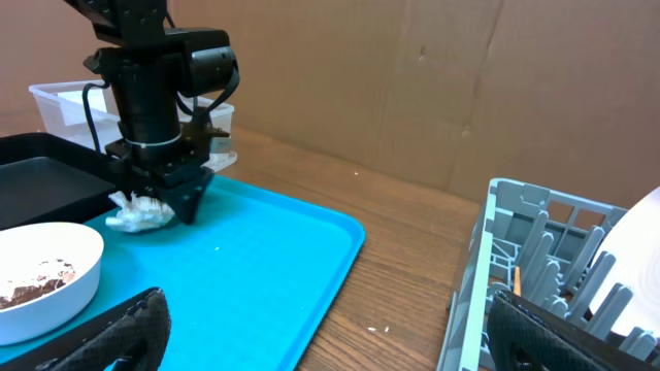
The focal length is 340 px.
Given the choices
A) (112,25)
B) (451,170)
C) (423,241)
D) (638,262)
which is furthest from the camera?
(451,170)

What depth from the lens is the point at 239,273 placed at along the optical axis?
1.190 ft

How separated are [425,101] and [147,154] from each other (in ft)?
1.453

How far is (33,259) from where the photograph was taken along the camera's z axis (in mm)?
309

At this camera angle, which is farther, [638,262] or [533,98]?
[533,98]

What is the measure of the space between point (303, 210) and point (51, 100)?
0.459 m

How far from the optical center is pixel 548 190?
41.3 centimetres

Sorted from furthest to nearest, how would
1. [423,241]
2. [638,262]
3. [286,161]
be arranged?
1. [286,161]
2. [423,241]
3. [638,262]

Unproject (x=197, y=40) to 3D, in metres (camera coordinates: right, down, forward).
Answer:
(-0.131, -0.145, 0.335)

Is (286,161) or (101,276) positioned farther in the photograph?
(286,161)

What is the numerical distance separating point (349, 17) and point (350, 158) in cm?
26.6

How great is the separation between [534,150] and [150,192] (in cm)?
55.5

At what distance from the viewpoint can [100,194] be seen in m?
0.409

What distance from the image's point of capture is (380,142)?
0.652 m

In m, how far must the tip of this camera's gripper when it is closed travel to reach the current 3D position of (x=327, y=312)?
0.254

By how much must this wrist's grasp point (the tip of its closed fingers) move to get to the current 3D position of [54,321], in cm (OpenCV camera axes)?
(-21.7, 7.4, 16.9)

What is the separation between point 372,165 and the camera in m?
0.675

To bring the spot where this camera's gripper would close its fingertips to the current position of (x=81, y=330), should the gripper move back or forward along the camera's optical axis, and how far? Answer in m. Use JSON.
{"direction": "back", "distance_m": 0.027}

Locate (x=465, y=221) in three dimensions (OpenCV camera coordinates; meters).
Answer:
(0.221, 0.059, 0.532)

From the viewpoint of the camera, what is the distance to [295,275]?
14.53 inches

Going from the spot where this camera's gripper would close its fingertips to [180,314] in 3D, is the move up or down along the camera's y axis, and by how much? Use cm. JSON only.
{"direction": "down", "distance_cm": 8.5}

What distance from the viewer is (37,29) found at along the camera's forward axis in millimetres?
721

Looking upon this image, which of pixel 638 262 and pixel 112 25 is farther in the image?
pixel 638 262

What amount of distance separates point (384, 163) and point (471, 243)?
0.321 m

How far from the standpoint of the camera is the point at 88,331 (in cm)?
6.7

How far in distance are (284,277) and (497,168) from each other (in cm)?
40.7

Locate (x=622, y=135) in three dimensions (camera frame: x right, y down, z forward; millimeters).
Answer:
(413, -68, 463)
